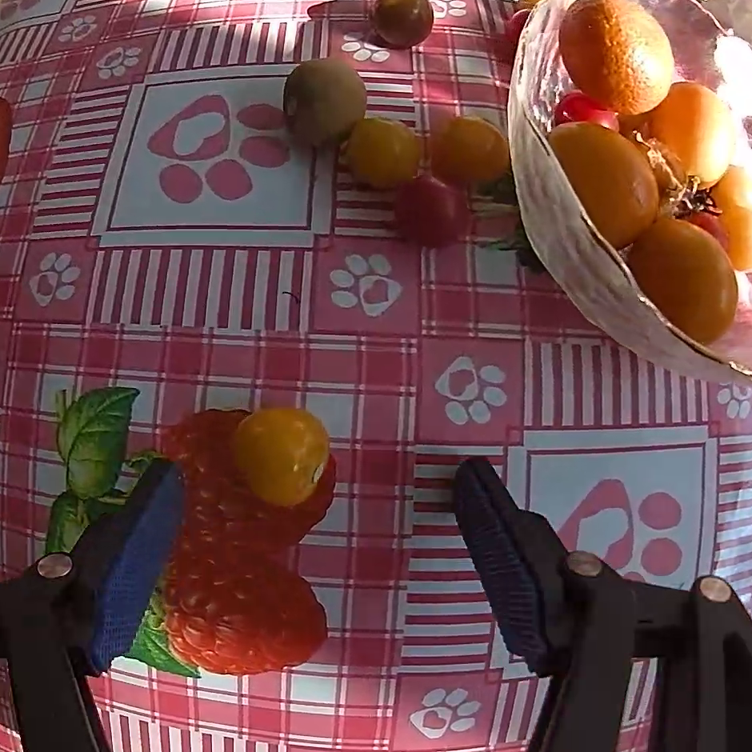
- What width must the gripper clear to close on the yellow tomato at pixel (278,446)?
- about 1 in
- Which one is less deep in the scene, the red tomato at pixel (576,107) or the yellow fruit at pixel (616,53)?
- the yellow fruit
